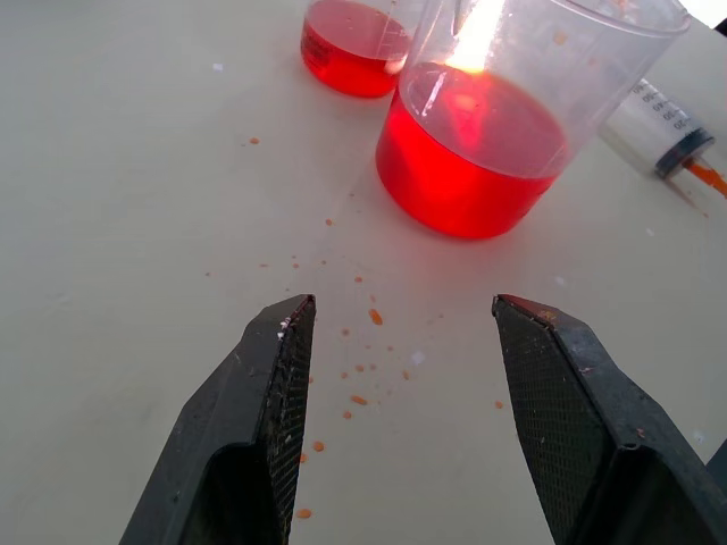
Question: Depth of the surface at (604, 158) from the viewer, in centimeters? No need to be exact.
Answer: 31 centimeters from the camera.

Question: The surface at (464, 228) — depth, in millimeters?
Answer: Depth: 212 millimeters.

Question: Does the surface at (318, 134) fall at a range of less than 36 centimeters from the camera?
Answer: yes

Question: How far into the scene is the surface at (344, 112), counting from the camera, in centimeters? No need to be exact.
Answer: Maybe 25 centimeters.

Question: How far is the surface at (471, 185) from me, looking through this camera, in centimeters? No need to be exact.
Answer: Estimated at 19 centimeters.

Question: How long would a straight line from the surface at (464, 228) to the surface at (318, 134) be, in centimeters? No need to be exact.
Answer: About 9 centimeters apart.

